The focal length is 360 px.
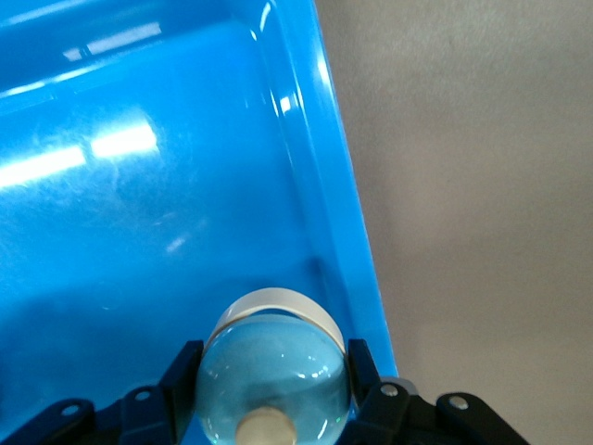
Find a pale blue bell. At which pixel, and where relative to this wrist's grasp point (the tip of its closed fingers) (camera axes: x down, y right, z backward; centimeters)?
[273, 371], offset (-1.0, 0.2, 4.3)

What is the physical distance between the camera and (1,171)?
174 millimetres

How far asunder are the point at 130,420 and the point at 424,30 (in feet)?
0.596

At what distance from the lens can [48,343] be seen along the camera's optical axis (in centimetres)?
20.1

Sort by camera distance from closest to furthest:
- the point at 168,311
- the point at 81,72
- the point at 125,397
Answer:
the point at 125,397 → the point at 81,72 → the point at 168,311

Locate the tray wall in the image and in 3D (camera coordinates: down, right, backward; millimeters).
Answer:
(324, 185), at (-15, 10, -141)

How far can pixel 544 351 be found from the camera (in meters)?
0.196

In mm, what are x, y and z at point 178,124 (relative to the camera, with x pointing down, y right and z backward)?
(-46, -56, -166)

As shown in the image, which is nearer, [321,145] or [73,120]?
[321,145]

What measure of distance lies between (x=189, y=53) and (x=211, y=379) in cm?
13.5

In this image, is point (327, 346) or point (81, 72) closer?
point (327, 346)

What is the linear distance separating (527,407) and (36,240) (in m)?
0.287

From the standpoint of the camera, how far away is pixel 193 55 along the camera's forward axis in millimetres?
157

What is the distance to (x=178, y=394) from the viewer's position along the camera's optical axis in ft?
0.399

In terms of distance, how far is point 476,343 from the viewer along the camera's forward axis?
0.196 metres

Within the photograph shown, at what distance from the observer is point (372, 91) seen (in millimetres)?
162

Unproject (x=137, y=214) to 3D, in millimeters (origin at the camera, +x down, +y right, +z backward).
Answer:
(-5, -80, -178)

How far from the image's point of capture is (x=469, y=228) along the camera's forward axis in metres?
0.178

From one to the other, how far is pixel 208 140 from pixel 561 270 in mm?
189
